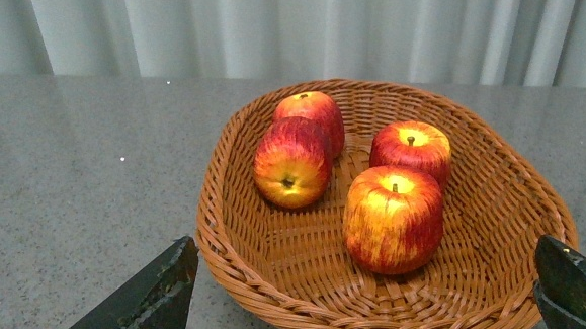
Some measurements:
Q: Are my finger tips less than 0.4 m off from the glossy red apple at pixel x=314, y=105?
A: yes
Q: How far forward until the jaws are level with the apple basket at pixel x=381, y=328?
A: 0.037 m
Q: Q: Based on the wrist camera image, which vertical direction must the end effector shift to point directly at the apple basket at pixel x=381, y=328?
A: down
